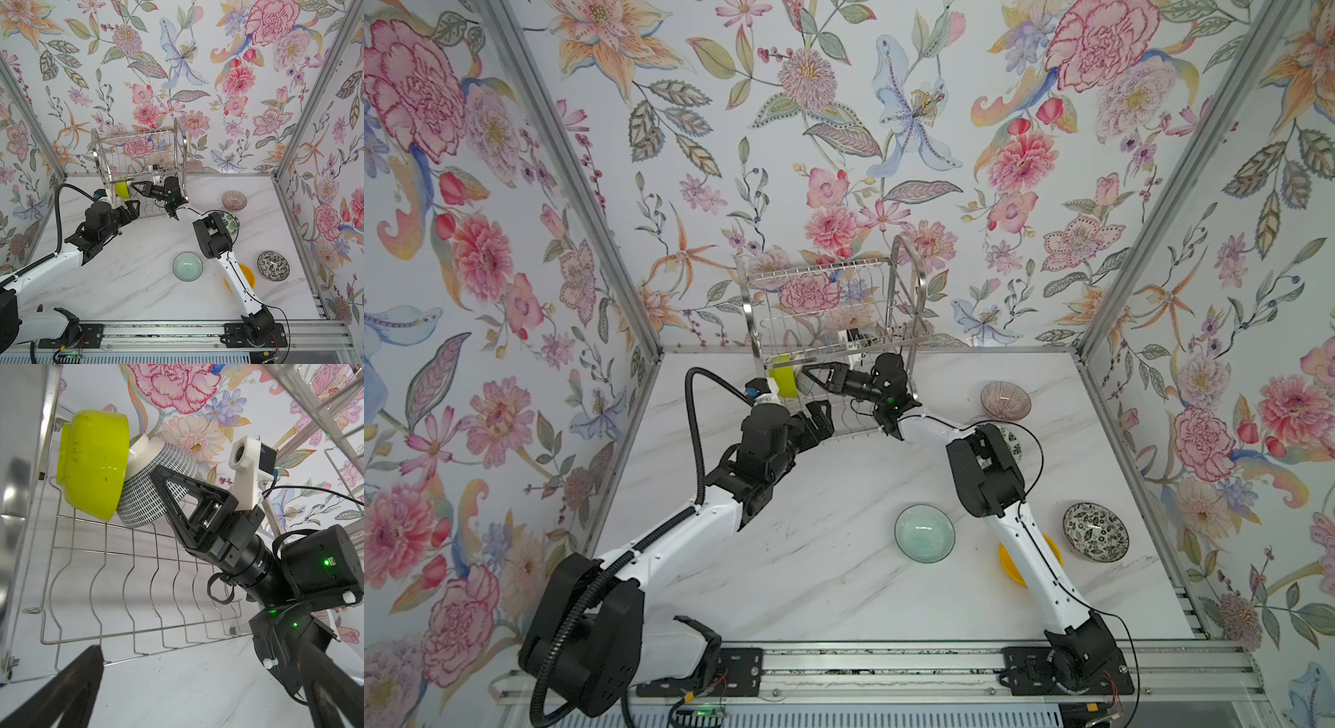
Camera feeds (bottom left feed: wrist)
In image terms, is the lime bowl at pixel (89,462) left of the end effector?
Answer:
yep
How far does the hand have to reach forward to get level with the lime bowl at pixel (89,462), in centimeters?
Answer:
Estimated 13.3 cm.
